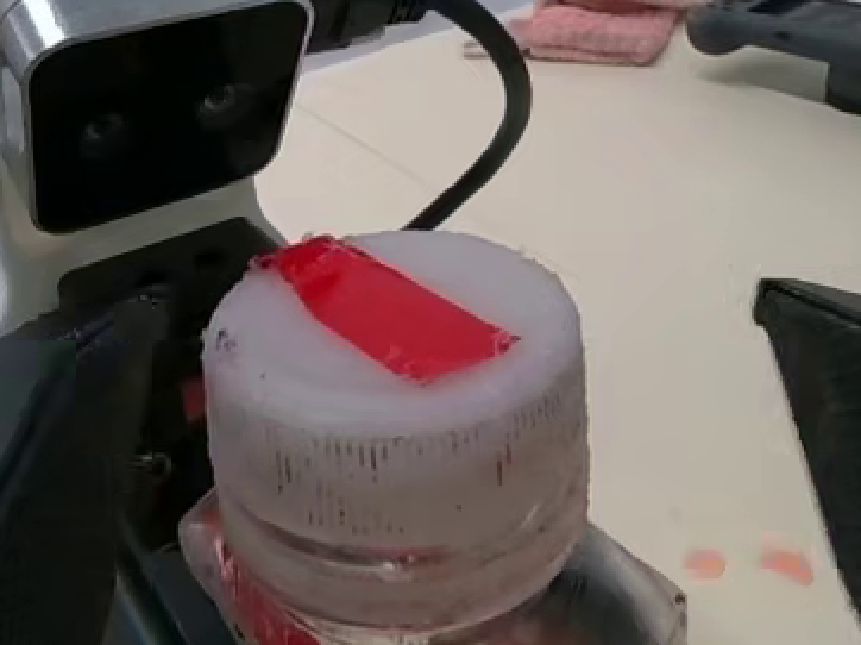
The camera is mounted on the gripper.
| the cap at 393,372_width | 1.6 inches. |
